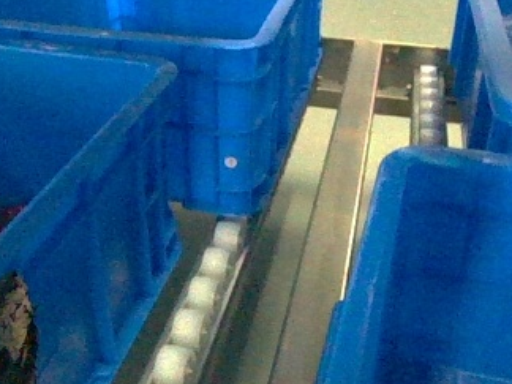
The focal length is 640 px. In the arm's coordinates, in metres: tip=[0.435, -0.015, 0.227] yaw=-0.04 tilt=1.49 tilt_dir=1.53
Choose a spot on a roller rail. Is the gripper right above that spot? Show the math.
Roller rail: pixel (174, 354)
Spot straight below the gripper: below the picture
Error right in the picture: about -0.066 m
Error up in the picture: about 0.218 m
Picture right, in the arm's axes = (cos(yaw), sin(yaw)) = (cos(-0.04), sin(-0.04)) = (0.999, -0.040)
Picture up, in the arm's axes = (-sin(yaw), cos(yaw)) = (0.040, 0.999)
Move = error right * picture right + error up * picture up = -0.066 * (0.999, -0.040) + 0.218 * (0.040, 0.999) = (-0.057, 0.220) m
New position = tip + move = (0.435, -0.015) + (-0.057, 0.220) = (0.378, 0.205) m
Length of the move = sqrt((-0.057)^2 + 0.220^2) = 0.227 m
Lined up (within 0.02 m)? 0.227 >= 0.02, so no
